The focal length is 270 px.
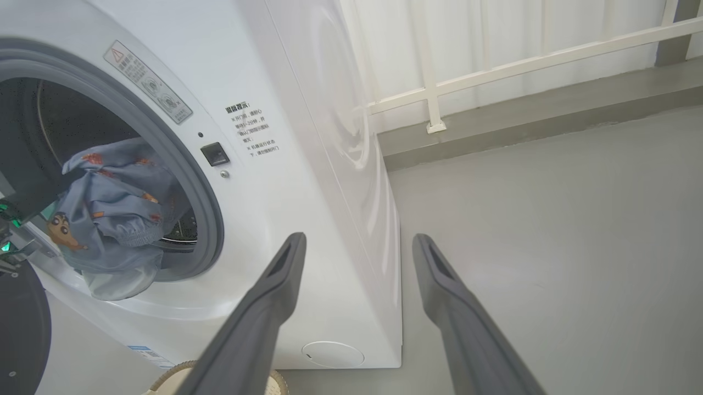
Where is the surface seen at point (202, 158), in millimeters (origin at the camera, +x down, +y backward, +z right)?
(-39, -273, -148)

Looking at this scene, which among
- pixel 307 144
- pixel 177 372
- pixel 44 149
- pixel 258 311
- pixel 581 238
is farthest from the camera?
pixel 581 238

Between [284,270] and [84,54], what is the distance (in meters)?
0.296

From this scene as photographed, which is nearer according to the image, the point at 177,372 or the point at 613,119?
the point at 177,372

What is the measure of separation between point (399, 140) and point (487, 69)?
38.4cm

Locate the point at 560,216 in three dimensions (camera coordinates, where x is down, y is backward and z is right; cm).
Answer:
(4.7, -60.8, 49.3)

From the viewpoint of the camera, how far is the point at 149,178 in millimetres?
290

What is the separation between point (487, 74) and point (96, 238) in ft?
3.570

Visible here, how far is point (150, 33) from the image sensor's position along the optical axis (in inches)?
7.63

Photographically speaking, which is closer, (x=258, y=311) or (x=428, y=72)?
(x=258, y=311)

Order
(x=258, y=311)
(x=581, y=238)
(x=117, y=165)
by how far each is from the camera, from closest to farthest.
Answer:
(x=258, y=311)
(x=117, y=165)
(x=581, y=238)

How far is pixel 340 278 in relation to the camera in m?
0.315

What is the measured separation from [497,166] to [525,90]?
38.8cm

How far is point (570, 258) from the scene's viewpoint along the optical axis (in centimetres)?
51.8

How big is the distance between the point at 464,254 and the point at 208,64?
1.993 ft

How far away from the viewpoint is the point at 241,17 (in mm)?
183

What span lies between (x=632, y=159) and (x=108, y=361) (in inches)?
59.42

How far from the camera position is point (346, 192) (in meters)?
0.328

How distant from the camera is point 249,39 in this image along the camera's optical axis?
0.189m

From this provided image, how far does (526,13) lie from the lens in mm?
815

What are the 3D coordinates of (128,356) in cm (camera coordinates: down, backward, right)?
(42.6, -69.0, -58.0)

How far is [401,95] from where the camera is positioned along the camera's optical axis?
962 mm

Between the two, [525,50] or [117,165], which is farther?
[525,50]
